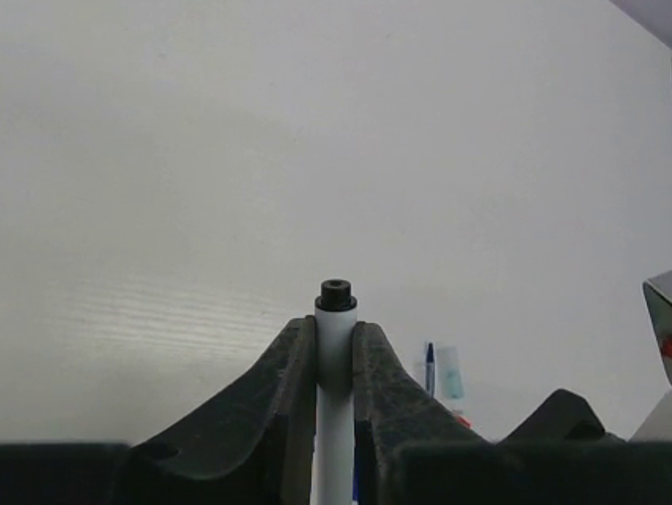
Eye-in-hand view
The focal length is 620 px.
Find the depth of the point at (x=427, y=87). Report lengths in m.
0.499 metres
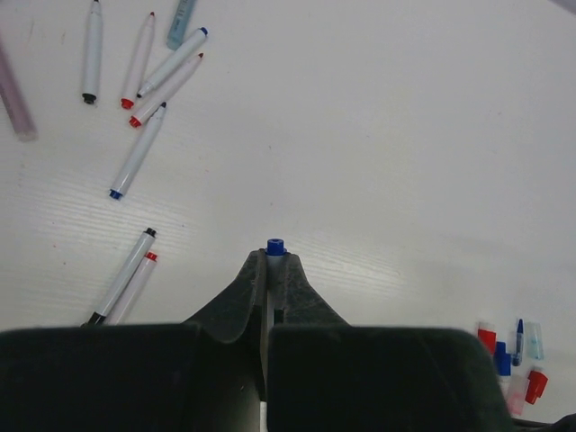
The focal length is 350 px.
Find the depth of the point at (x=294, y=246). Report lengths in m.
0.312 metres
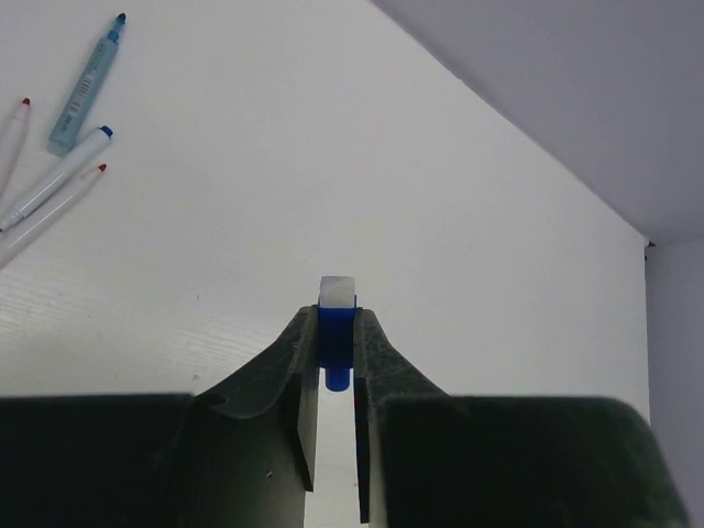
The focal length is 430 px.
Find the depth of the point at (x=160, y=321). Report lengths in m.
0.267 metres
